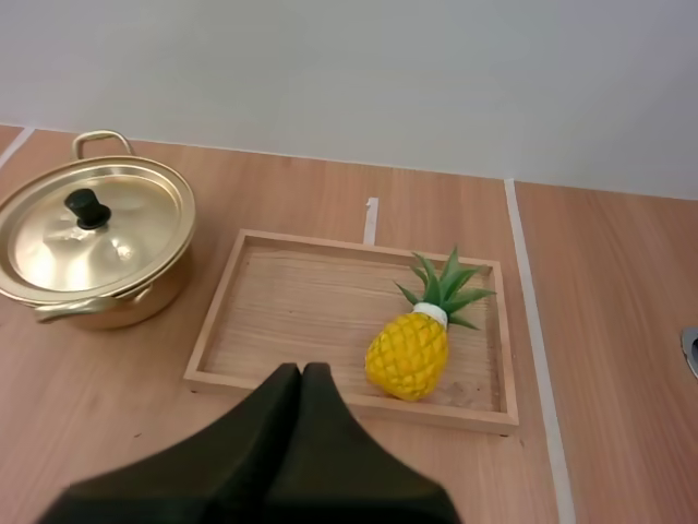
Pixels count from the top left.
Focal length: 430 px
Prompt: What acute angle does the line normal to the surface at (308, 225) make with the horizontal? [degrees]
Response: ~90 deg.

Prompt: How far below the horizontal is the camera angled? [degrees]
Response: ~53 deg.

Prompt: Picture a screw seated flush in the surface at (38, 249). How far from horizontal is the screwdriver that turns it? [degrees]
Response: ~81 deg.

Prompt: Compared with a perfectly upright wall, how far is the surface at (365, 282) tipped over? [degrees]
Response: ~89 deg.

